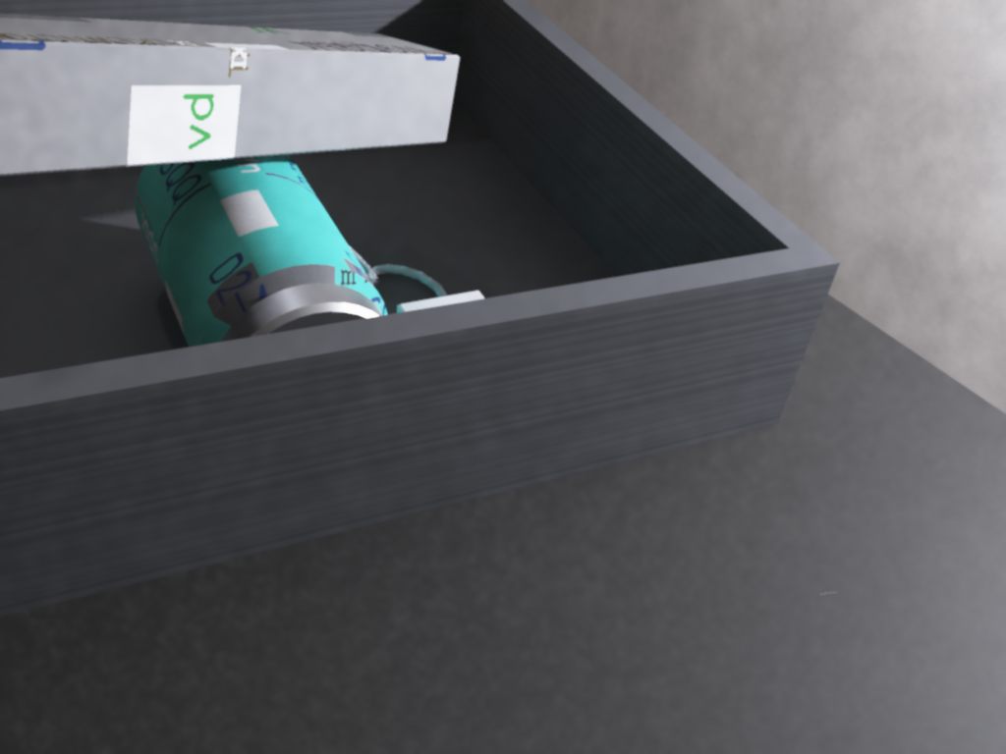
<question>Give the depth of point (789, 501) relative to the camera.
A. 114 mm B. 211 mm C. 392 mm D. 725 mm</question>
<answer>C.</answer>
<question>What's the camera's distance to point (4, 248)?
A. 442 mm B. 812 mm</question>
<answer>A.</answer>
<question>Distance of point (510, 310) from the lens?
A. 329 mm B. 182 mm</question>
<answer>A.</answer>
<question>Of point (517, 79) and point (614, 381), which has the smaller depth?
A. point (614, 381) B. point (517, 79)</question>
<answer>A.</answer>
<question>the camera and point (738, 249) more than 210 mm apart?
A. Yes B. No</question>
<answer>A.</answer>
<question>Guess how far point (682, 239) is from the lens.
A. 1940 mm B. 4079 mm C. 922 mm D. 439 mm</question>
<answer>D.</answer>
